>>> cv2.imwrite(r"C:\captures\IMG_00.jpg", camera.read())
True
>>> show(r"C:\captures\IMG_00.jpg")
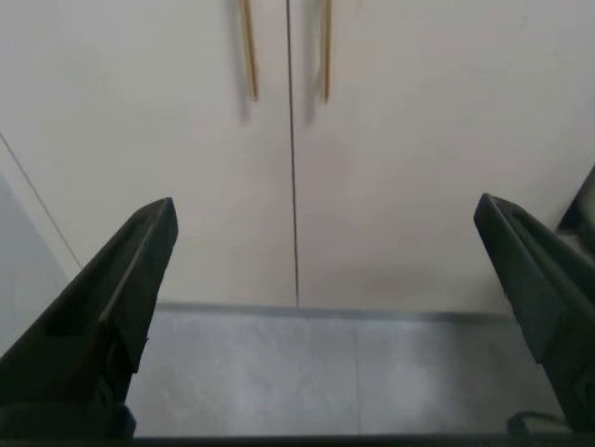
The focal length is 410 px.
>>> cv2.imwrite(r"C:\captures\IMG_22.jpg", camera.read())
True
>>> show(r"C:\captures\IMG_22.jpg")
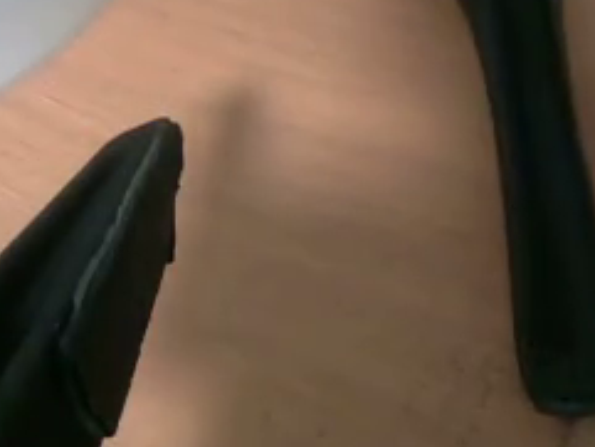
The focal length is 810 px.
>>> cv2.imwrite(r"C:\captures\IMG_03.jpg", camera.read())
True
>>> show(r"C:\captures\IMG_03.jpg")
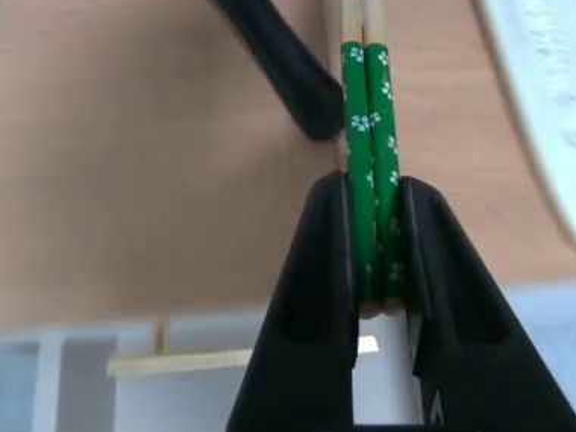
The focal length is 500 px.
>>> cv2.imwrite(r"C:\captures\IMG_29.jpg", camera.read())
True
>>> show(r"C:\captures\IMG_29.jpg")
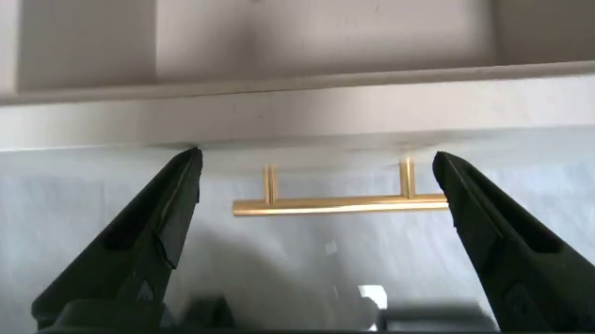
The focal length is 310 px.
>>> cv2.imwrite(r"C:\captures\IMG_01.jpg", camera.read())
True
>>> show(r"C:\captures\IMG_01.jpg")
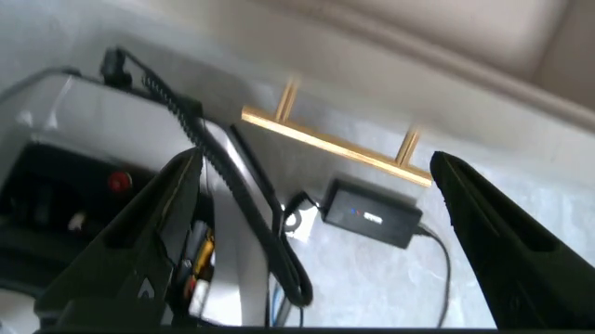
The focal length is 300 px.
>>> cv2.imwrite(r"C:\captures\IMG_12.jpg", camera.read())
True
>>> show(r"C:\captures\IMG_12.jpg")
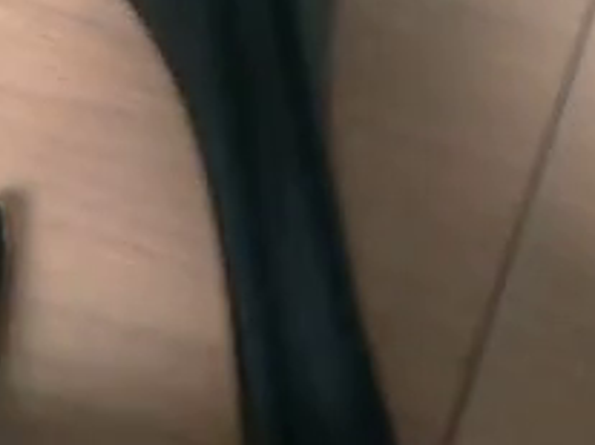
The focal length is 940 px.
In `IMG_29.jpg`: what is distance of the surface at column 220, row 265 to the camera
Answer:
27.4 centimetres
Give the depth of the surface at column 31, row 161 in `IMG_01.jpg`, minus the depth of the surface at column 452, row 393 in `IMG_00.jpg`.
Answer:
-36.2 centimetres
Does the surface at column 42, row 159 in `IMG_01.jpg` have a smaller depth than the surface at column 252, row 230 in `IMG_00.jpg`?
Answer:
Yes
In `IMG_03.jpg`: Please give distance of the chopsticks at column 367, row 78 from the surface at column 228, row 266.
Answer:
10.6 centimetres
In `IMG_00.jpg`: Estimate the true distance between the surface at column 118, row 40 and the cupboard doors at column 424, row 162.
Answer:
42.7 centimetres
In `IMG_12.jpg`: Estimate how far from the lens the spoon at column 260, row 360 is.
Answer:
11.7 centimetres
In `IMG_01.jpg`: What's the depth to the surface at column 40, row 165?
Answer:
47.4 centimetres
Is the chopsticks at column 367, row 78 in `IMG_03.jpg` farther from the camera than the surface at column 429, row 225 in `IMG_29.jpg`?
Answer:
No
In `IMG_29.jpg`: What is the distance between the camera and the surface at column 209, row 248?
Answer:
27.6 centimetres
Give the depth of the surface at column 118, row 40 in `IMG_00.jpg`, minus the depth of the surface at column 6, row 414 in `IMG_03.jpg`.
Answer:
-49.3 centimetres
